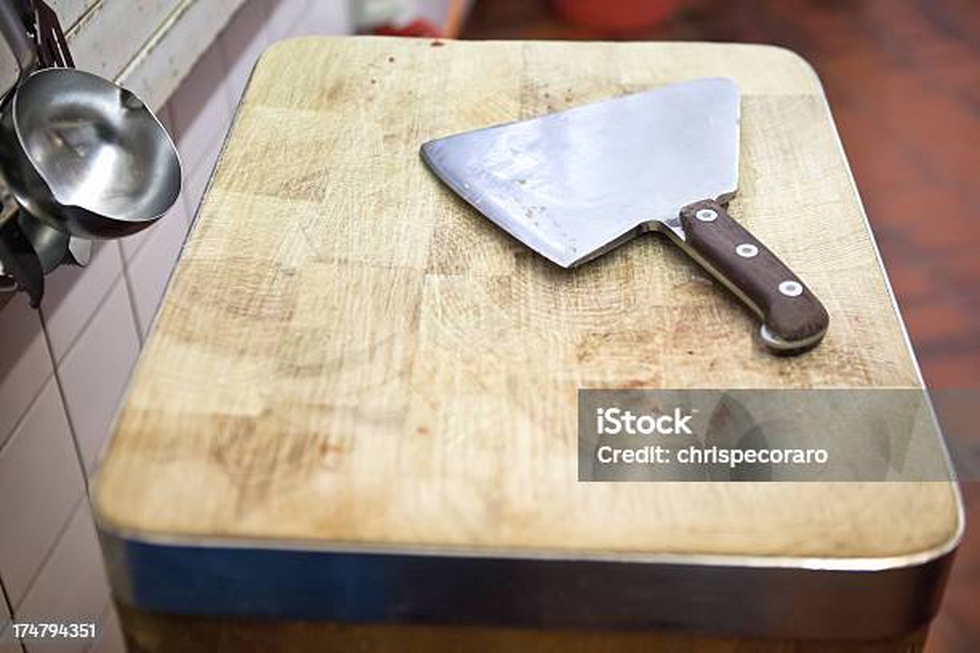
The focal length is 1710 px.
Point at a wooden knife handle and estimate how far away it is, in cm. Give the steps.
Pixel: (755, 277)
Edges: (687, 207), (817, 343)
Size in pixels = √((817 - 687)² + (343 - 207)²) = 188 px
Actual size ≈ 11.6 cm
Depth = focal length × actual size / size in pixels = 1710 × 11.6 / 188 = 105.5 cm
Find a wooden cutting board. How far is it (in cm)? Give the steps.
Pixel: (484, 333)
Edges: (157, 327), (900, 327)
Size in pixels = 900 - 157 = 743 px
Actual size ≈ 45.0 cm
Depth = focal length × actual size / size in pixels = 1710 × 45.0 / 743 = 103.6 cm
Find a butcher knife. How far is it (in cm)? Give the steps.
Pixel: (633, 191)
Edges: (428, 143), (828, 319)
Size in pixels = √((828 - 428)² + (319 - 143)²) = 437 px
Actual size ≈ 29.2 cm
Depth = focal length × actual size / size in pixels = 1710 × 29.2 / 437 = 114.3 cm
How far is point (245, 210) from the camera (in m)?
1.14
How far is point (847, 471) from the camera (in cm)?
96.3
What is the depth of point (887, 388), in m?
1.01
